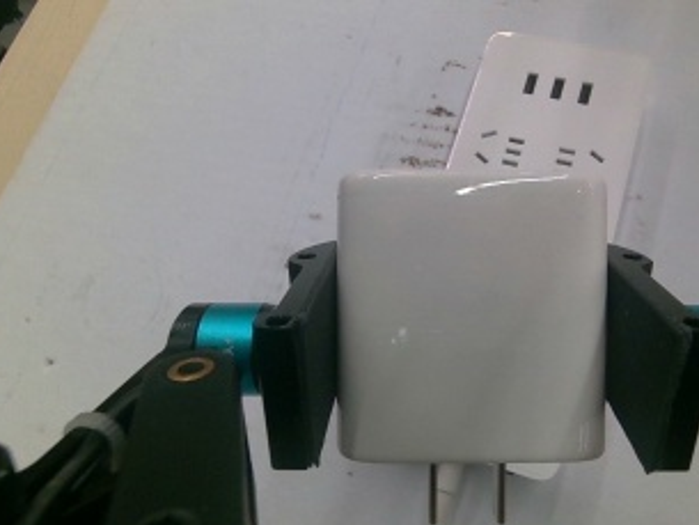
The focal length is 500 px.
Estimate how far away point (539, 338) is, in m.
0.09
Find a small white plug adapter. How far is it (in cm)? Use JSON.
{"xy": [470, 246], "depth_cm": 8.8}
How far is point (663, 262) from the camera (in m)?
0.25
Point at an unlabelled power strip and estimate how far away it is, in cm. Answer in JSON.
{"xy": [553, 115], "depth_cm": 24.9}
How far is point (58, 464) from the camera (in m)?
0.06
